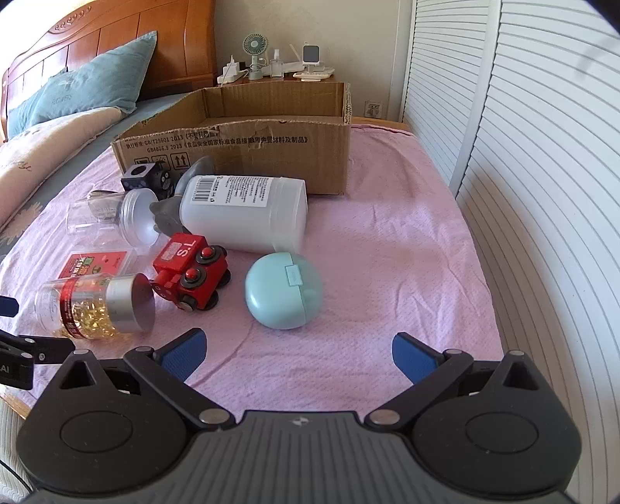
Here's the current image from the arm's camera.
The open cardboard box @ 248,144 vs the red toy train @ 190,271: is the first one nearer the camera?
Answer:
No
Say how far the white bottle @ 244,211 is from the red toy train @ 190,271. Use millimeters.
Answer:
About 52 millimeters, straight-line.
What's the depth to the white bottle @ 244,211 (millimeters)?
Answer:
That's 178 millimeters.
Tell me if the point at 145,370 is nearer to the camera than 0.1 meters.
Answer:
Yes
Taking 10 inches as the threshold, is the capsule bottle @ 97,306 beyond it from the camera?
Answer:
No
